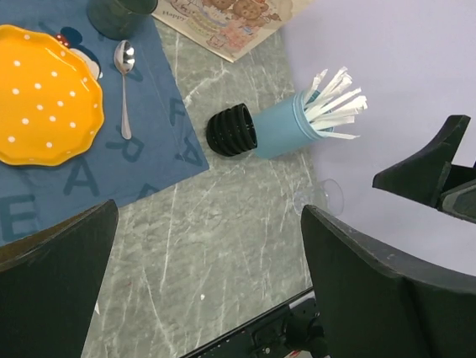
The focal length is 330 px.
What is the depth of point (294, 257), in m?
0.732
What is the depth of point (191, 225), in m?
0.577
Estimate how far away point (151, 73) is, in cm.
59.6
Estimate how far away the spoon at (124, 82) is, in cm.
56.6
